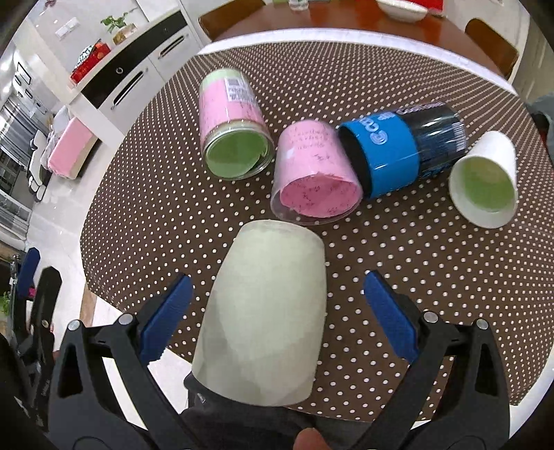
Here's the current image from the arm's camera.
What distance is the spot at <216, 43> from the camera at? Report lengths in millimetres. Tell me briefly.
In camera coordinates, the spot at <216, 43> has a depth of 438 millimetres.
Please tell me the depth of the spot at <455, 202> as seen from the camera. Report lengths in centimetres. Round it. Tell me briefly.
The spot at <455, 202> has a depth from the camera of 15 centimetres.
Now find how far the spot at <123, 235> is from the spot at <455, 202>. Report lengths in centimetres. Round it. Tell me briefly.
Straight-line distance, the spot at <455, 202> to the spot at <123, 235>: 40 centimetres.
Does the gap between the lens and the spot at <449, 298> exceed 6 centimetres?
yep
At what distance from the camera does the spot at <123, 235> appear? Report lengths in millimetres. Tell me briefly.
The range from the camera to the spot at <123, 235> is 236 millimetres.
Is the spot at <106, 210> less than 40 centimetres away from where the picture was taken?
yep
